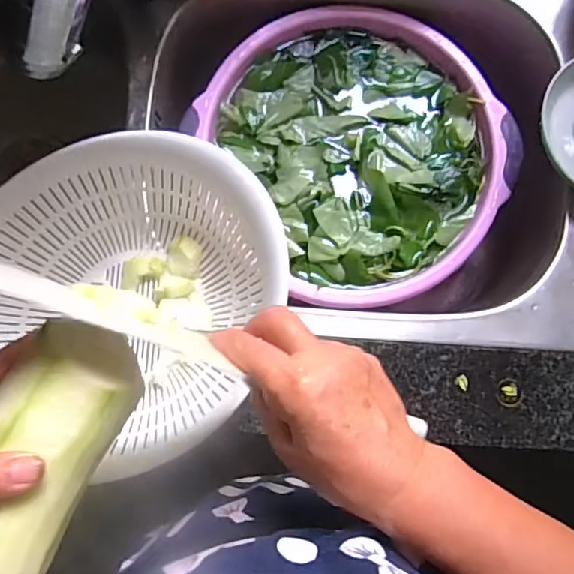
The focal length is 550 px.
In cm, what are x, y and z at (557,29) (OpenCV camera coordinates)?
(28.2, -26.5, 58.8)

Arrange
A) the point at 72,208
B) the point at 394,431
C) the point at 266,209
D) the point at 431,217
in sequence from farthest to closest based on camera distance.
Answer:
1. the point at 431,217
2. the point at 72,208
3. the point at 266,209
4. the point at 394,431

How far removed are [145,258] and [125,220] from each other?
0.04 metres

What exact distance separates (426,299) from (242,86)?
33.6 centimetres

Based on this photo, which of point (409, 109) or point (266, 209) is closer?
point (266, 209)

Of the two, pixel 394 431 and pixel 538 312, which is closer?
pixel 394 431

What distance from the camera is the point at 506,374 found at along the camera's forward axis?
500 millimetres

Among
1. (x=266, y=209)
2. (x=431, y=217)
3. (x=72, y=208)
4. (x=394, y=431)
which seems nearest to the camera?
(x=394, y=431)

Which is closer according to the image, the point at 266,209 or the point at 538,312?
the point at 266,209

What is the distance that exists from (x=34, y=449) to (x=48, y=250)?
0.792 ft

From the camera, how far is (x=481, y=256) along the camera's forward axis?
0.66m

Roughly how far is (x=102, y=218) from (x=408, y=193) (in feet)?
1.02

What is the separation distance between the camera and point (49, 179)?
0.45m

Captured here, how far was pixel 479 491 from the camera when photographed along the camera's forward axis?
0.930ft

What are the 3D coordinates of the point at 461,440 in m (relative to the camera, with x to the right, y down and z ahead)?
(0.158, 0.140, 0.486)

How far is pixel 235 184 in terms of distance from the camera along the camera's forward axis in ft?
1.42

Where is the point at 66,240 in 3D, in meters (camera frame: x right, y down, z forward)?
(-0.195, -0.039, 0.484)

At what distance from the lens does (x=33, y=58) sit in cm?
36.2

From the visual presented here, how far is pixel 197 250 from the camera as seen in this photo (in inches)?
19.54

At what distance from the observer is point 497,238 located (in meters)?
0.65

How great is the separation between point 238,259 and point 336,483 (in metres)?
0.24

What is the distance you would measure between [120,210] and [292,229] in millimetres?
182

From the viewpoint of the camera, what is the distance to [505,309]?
0.52 m
